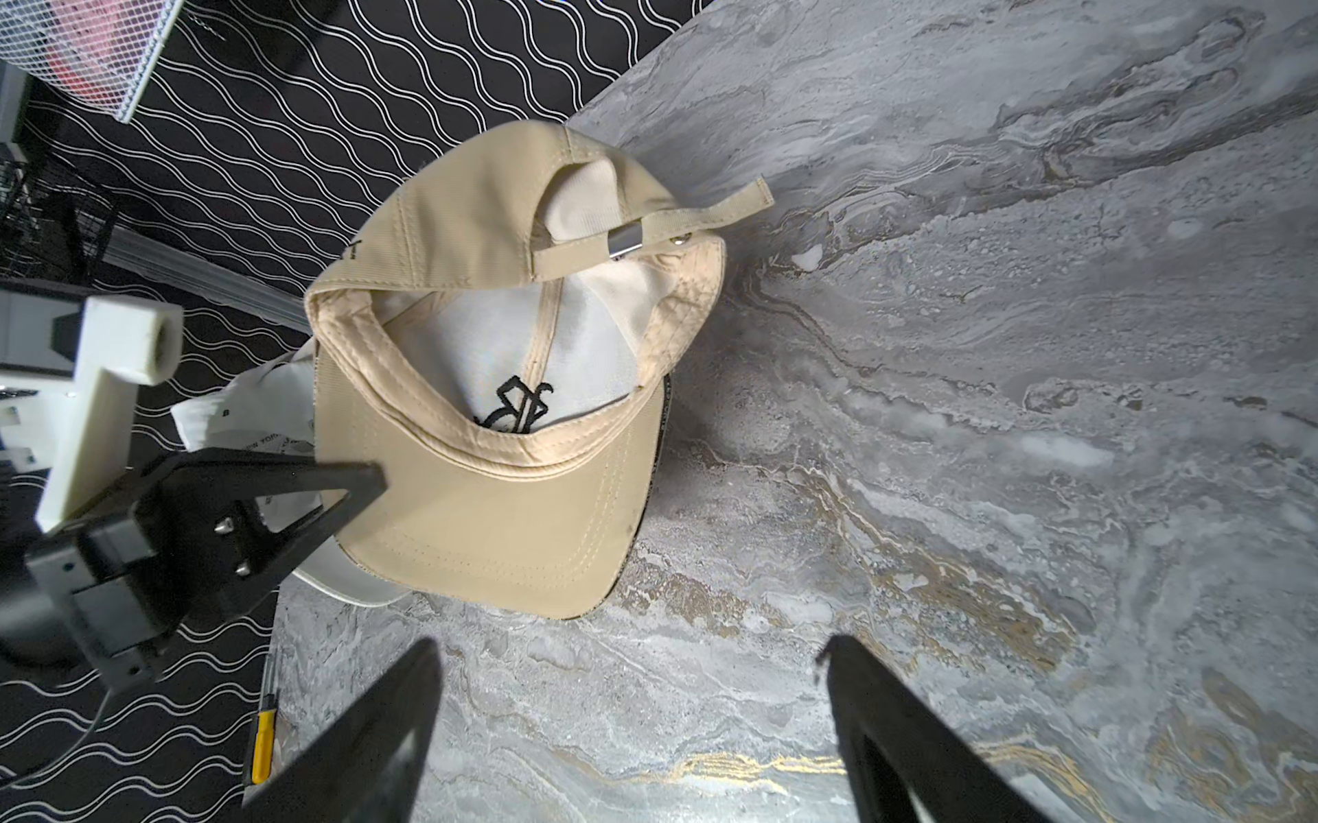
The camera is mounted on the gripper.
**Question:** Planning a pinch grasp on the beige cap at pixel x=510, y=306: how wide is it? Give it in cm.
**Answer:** I'd estimate 18.5 centimeters.

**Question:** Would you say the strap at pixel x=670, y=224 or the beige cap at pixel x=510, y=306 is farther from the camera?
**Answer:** My answer is the beige cap.

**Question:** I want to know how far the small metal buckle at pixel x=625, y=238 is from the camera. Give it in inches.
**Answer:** I'd say 9.1 inches.

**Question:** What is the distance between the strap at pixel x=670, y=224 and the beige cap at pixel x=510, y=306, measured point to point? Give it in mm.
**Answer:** Looks like 115 millimeters.

